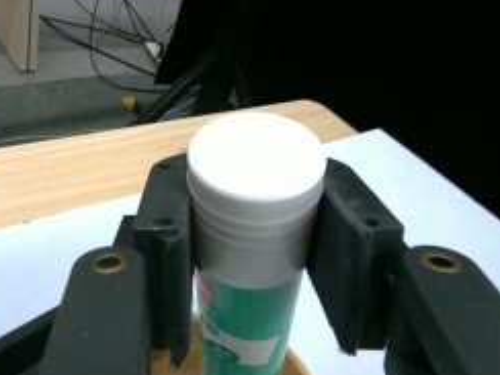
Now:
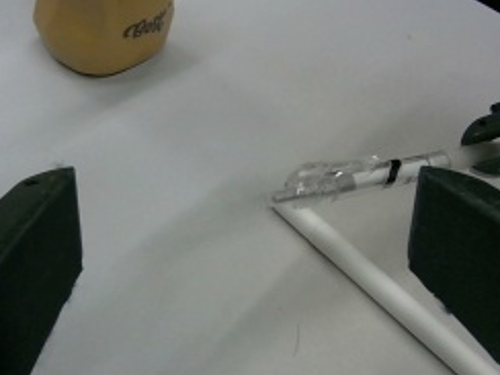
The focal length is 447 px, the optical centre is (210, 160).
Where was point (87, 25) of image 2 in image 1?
out of view
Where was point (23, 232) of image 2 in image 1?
on the gripper
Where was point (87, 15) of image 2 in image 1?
out of view
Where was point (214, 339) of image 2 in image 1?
out of view
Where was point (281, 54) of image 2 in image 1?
out of view
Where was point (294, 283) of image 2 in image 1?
out of view
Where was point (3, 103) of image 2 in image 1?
out of view
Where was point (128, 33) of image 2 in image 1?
out of view
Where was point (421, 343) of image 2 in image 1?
out of view
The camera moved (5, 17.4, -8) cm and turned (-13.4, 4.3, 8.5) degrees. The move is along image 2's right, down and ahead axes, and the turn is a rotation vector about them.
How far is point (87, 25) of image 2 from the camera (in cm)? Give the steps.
Same point in image 1: out of view, so can't triangulate
Estimated depth: about 24.4 cm
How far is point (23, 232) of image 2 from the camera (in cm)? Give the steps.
Same point in image 1: it moves with the camera, so can't triangulate
Estimated depth: about 7.3 cm
